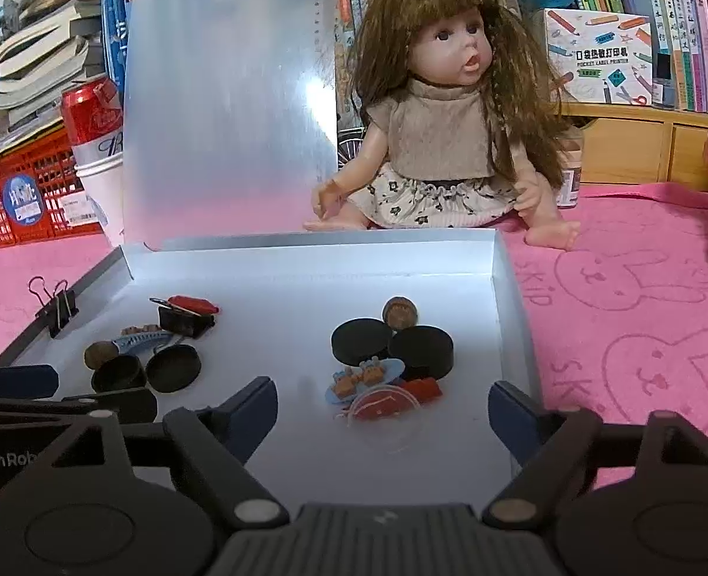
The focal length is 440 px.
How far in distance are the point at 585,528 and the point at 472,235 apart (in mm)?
234

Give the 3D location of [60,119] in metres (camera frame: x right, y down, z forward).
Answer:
(-0.337, -0.186, 0.390)

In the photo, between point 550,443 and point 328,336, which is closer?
point 550,443

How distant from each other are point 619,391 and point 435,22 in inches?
10.47

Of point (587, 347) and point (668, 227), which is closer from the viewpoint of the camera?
point (587, 347)

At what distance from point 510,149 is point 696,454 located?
0.290m

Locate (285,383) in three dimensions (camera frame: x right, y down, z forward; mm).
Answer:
(-35, 48, 217)

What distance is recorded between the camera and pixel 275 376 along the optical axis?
0.221 m

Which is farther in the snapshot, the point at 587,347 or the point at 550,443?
the point at 587,347

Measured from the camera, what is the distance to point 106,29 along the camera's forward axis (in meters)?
0.374

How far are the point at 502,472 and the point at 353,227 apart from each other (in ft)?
0.769

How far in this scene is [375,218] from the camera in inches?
14.28

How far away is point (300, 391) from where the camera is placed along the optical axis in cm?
21.0

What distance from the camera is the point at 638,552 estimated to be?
0.040 meters

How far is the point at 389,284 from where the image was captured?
279 mm

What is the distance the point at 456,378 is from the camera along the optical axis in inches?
8.02

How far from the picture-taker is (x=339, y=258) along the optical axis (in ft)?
0.955
